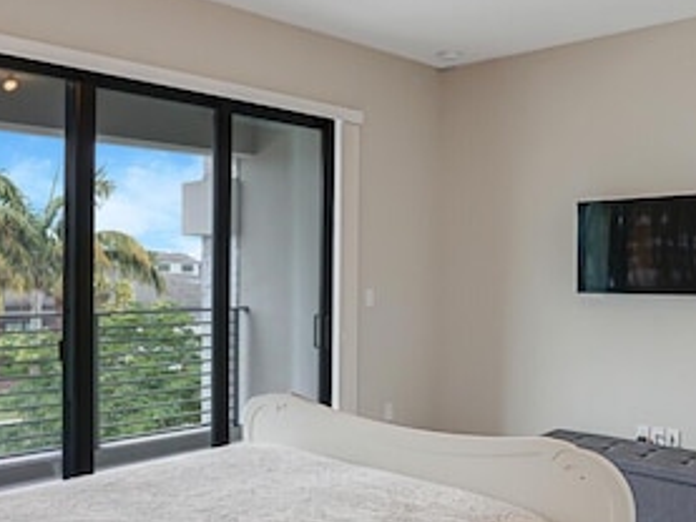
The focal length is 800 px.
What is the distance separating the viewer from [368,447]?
258cm

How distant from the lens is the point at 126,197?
3836 mm

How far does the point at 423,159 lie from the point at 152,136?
1.95m

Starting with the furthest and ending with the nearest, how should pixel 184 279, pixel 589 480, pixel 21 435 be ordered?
pixel 184 279 → pixel 21 435 → pixel 589 480

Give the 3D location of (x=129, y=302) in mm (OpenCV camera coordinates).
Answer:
(-1058, 202, 3852)

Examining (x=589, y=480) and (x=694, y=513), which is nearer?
(x=589, y=480)

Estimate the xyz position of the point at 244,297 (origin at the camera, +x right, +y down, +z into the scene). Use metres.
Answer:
(-0.60, 0.21, 4.62)

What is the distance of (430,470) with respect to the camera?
2381 mm

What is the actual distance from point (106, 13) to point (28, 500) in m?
2.31

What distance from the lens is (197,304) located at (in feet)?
13.6

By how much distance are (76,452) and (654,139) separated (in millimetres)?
3362

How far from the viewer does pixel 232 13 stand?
4.15 metres

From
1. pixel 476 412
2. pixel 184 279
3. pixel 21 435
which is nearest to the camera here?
pixel 21 435

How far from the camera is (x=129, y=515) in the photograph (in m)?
2.05

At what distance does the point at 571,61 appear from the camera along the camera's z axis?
15.6ft

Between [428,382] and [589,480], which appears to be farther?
[428,382]

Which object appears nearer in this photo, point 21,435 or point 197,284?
point 21,435

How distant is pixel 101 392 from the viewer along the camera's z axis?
3719 mm

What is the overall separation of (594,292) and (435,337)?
1.21 metres

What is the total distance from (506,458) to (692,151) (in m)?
2.73

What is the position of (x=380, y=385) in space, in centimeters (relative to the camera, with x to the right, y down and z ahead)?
(20, 77, 496)

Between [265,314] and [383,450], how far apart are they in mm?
2303

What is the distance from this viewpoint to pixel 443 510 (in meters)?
2.02
